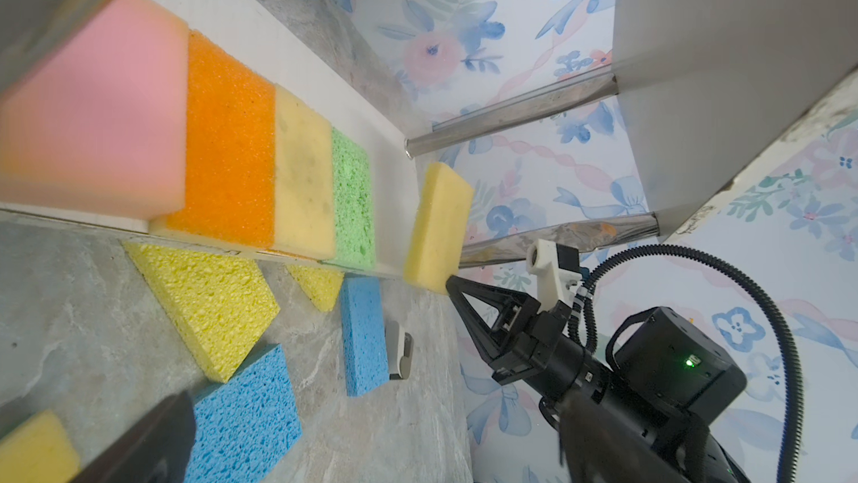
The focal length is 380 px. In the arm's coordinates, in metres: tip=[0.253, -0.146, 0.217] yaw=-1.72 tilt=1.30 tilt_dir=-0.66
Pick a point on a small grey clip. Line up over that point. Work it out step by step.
Small grey clip: at (400, 350)
Where the gripper would land: (19, 418)
Offset right in the image ≈ 0.377 m
Offset up in the image ≈ 0.079 m
Image right, in the arm's axes = (cos(yaw), sin(yaw)) = (cos(-1.72), sin(-1.72)) = (-0.149, -0.989)
Image up, in the arm's axes = (-sin(yaw), cos(yaw)) = (0.989, -0.149)
Move = offset right · image right + offset up · image up = 0.377 · (-0.149, -0.989) + 0.079 · (0.989, -0.149) = (0.022, -0.385) m
Target = tip + move = (0.253, -0.146) + (0.022, -0.385) = (0.275, -0.531) m
Length of the move = √(0.022² + (-0.385)²) = 0.386 m
Already lined up (within 0.02 m)? 0.386 ≥ 0.02, so no
